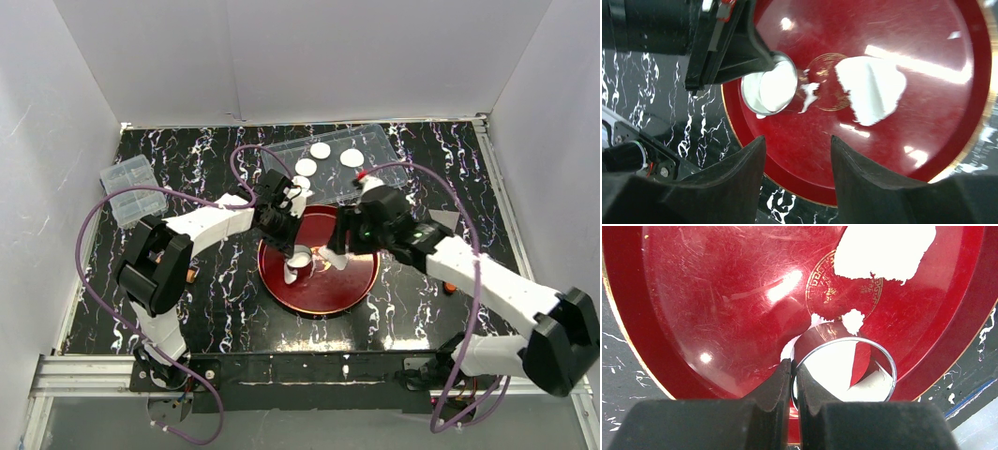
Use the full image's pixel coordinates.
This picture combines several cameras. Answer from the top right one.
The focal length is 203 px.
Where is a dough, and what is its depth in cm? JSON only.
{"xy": [870, 90], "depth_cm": 22.9}
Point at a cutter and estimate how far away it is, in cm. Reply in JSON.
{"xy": [770, 88], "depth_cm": 24.1}
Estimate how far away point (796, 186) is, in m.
0.275
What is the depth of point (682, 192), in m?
0.045
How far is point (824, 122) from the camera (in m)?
0.260
